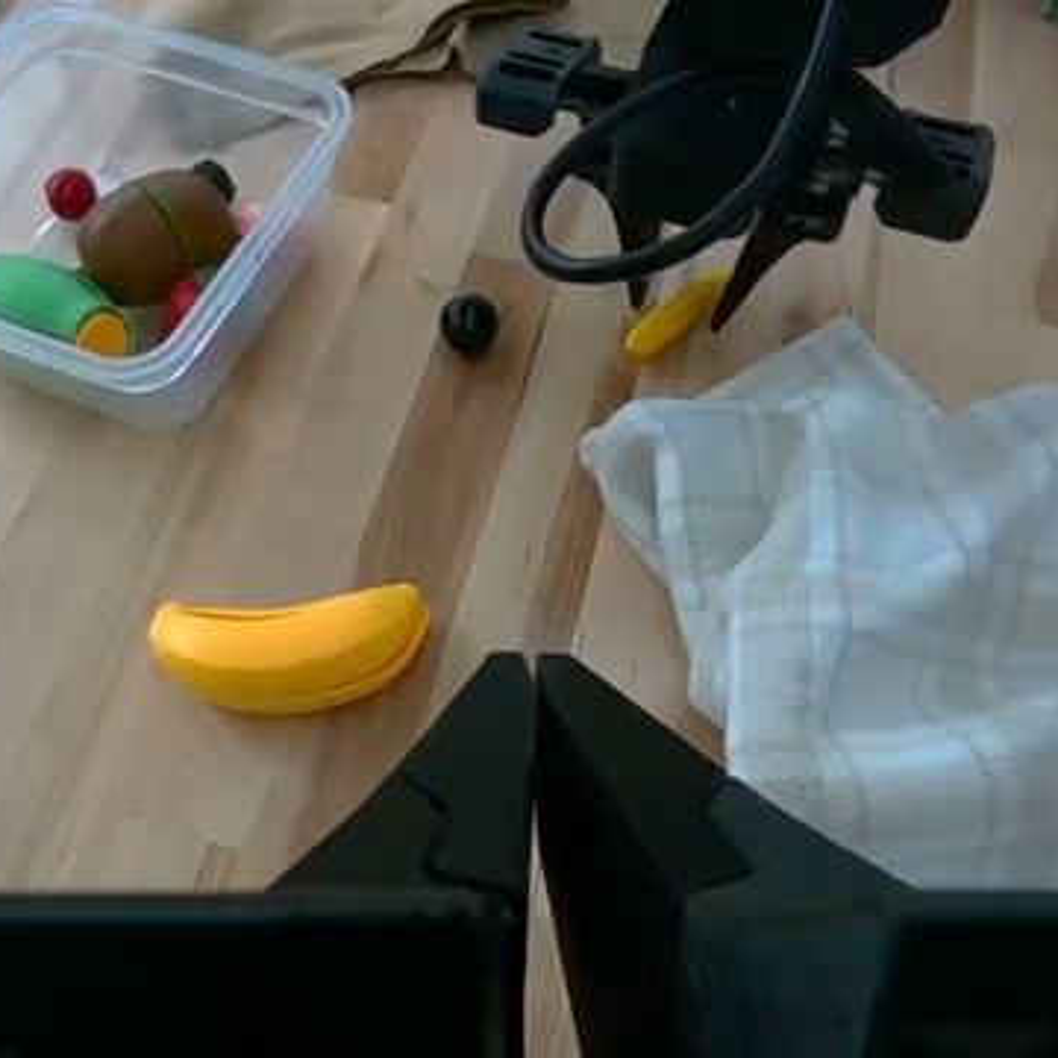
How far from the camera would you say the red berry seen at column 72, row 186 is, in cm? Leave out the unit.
43.1
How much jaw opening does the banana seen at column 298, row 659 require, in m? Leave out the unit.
0.035
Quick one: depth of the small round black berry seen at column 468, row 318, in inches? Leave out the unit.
15.6
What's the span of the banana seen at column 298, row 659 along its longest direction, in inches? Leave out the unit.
3.5
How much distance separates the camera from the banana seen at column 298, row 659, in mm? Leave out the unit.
315
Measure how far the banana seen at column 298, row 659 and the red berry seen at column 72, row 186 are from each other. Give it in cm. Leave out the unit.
26.2
